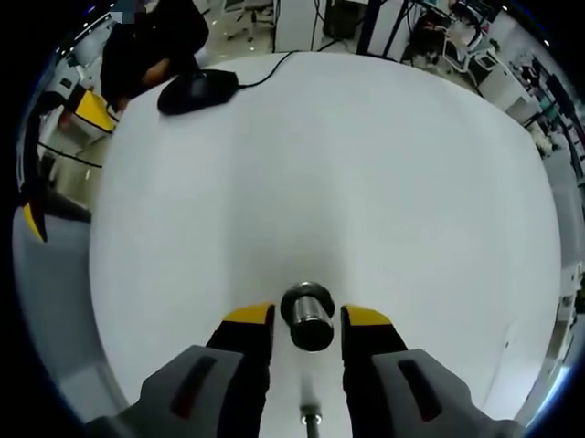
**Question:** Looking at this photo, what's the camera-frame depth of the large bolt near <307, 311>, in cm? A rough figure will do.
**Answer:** Its depth is about 8 cm.

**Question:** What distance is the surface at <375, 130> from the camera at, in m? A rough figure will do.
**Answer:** It's about 0.17 m away.

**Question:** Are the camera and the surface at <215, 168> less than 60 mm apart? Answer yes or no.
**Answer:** no

